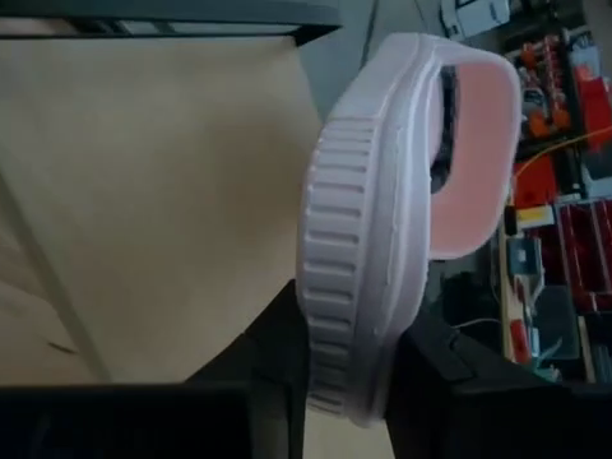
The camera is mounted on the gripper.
For this photo, is pixel [74, 365] or pixel [573, 171] closer to the camera? Reply in plain English. -> pixel [74, 365]
Is pixel [565, 251] out past 9.5 metres from the camera? (Y/N) -> N
Estimate, in the real 3D scene, the distance from pixel [412, 98] to pixel [573, 171]. (Unit: m) Reply in plain English. -> Somewhere around 3.35 metres.
Range to pixel [546, 149] in m? Reply in plain English. -> Approximately 2.77 metres.
Is pixel [412, 98] nearer the camera than pixel [378, 23], or is it the reverse? Reply in plain English. -> I'd say pixel [412, 98].
Pixel [74, 365] from pixel [565, 251], distance in m? Reply in plain English. -> The distance is about 5.40 metres.
Quick one: depth of pixel [154, 96] in m? Reply in plain English. -> About 0.16 metres from the camera.
What distance separates pixel [378, 23] from pixel [154, 96] in m? Reply in plain English. -> Roughly 3.85 metres in a straight line.
